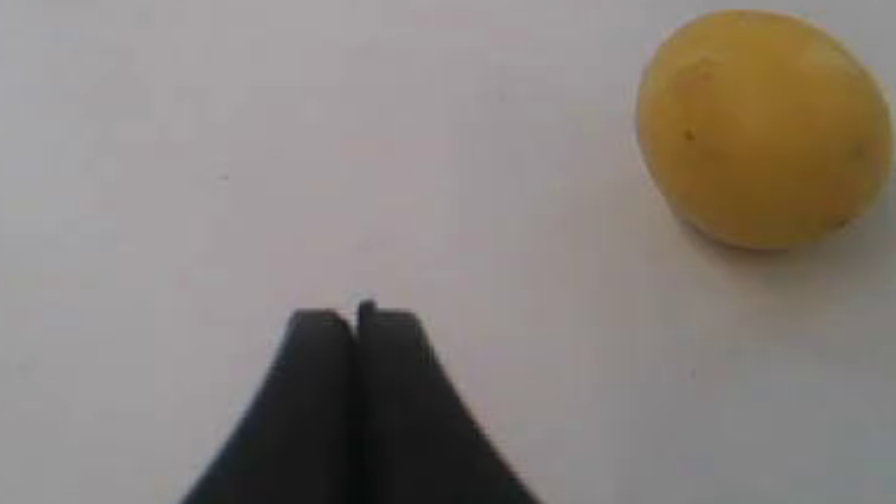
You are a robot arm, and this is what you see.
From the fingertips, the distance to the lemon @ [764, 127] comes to 172 millimetres.
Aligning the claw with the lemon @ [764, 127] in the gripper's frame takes 95 millimetres to the right and 28 millimetres down.
